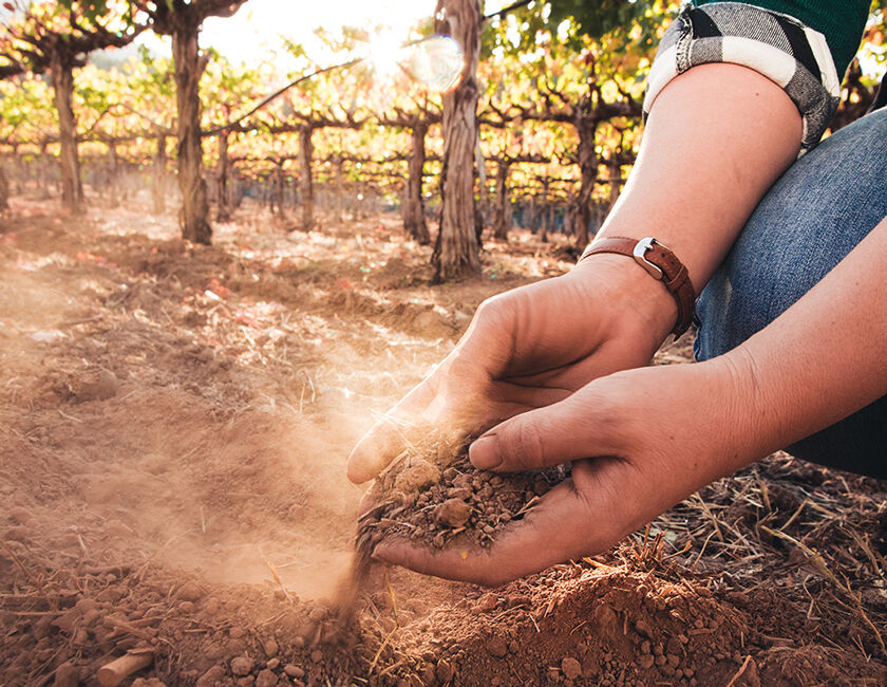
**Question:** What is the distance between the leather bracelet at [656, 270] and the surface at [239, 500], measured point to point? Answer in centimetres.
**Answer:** 26.4 centimetres

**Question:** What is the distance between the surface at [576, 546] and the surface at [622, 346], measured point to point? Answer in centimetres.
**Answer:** 11.9 centimetres

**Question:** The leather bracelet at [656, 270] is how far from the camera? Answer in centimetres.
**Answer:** 29.4 centimetres

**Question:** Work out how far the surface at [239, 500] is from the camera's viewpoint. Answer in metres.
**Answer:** 0.355 metres

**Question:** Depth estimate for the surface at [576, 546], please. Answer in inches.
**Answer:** 8.4 inches

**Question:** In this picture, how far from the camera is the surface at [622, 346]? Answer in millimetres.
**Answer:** 300 millimetres

